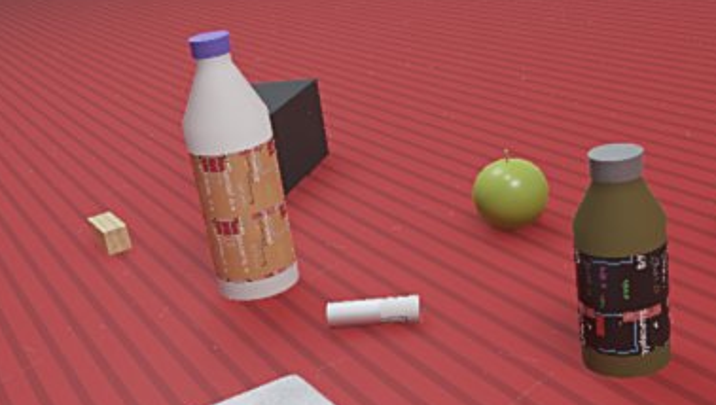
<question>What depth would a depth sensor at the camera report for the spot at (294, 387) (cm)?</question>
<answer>approximately 65.9 centimetres</answer>
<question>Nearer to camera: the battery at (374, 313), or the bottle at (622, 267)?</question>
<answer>the bottle</answer>
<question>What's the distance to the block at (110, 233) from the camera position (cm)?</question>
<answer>approximately 96.6 centimetres</answer>
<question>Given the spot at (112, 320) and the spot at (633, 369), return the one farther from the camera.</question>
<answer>the spot at (112, 320)</answer>
